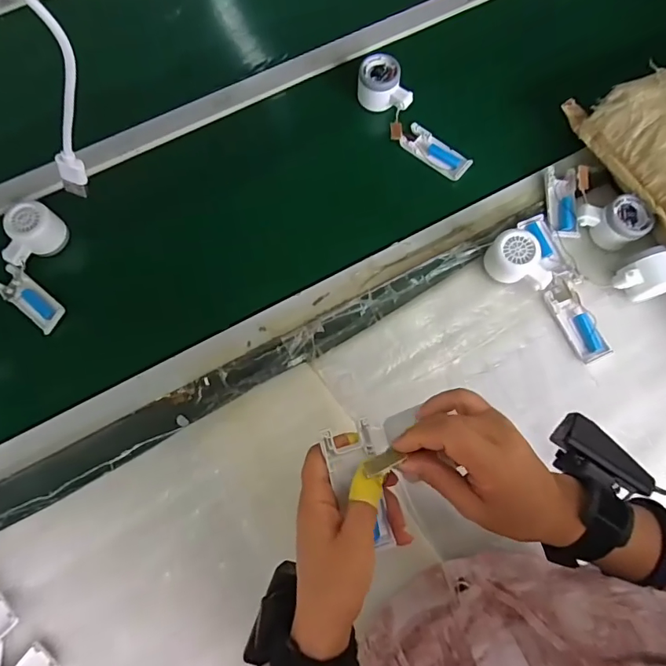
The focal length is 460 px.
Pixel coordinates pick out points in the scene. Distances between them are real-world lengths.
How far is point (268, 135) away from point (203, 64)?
182mm

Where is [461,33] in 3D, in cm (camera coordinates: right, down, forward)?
(20.3, -47.4, 72.2)

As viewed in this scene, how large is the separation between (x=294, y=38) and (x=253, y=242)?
0.872 m

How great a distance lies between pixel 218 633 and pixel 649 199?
715 mm

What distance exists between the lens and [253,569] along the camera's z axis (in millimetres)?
513

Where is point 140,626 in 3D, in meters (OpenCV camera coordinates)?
(-0.206, 0.315, 0.490)

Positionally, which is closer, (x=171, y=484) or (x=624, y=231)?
(x=171, y=484)

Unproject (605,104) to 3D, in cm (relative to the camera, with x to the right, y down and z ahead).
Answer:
(34.5, -29.0, 57.9)

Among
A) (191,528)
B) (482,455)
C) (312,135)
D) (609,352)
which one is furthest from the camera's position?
(312,135)

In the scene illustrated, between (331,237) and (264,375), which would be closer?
(264,375)

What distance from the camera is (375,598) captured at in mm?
499

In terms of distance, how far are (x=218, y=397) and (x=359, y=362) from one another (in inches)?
7.10

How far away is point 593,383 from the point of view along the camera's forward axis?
56.8 centimetres

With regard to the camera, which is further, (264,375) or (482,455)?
(264,375)

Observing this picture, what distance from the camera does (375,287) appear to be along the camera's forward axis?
605 mm

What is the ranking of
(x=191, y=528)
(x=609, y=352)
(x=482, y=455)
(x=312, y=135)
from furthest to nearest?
(x=312, y=135)
(x=609, y=352)
(x=191, y=528)
(x=482, y=455)

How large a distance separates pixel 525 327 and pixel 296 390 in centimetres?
30.2

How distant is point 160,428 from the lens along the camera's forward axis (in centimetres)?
55.9

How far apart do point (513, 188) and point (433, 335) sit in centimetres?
25.4

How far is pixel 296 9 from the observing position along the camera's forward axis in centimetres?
132.4

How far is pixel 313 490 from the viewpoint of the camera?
1.067 feet

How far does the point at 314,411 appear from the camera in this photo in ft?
1.845

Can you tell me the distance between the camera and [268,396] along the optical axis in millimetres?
565
